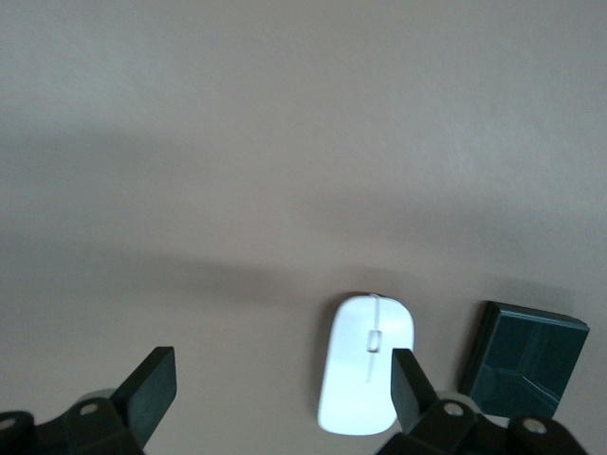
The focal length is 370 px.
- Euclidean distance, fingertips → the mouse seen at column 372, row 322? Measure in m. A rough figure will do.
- ~0.10m
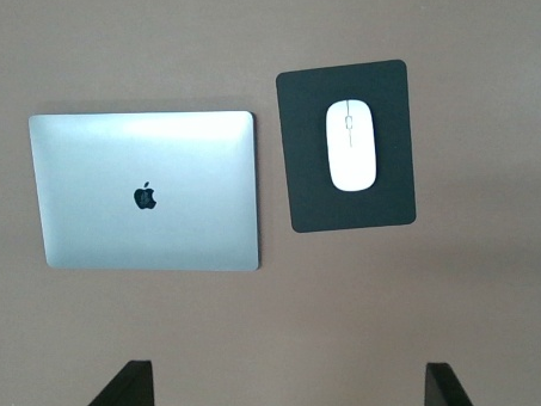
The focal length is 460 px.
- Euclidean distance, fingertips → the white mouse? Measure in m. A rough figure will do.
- ~0.45m
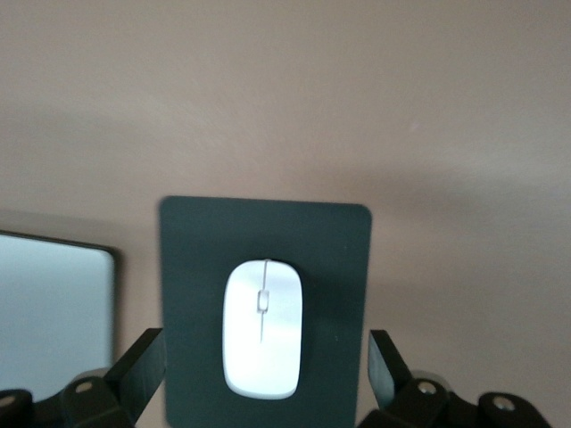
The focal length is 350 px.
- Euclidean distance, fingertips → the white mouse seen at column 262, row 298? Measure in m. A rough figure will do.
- ~0.09m
